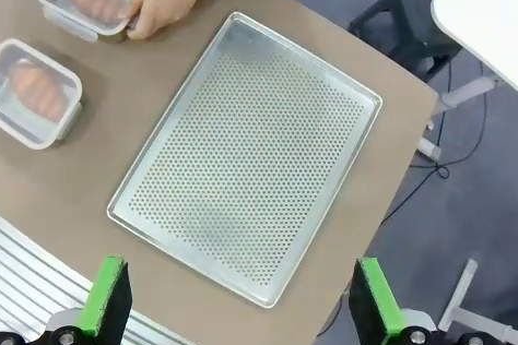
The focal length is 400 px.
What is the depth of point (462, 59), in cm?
167.1
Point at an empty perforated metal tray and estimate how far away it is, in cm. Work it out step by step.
Location: (249, 154)
Edges: (186, 265), (311, 52)
Size in the image = sqrt((311 - 186)^2 + (265 - 52)^2) = 247 px
True size: about 41.1 cm
Distance = focal length * true size / size in the image = 400 * 41.1 / 247 = 66.6 cm
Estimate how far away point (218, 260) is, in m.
0.611
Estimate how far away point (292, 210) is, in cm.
63.1
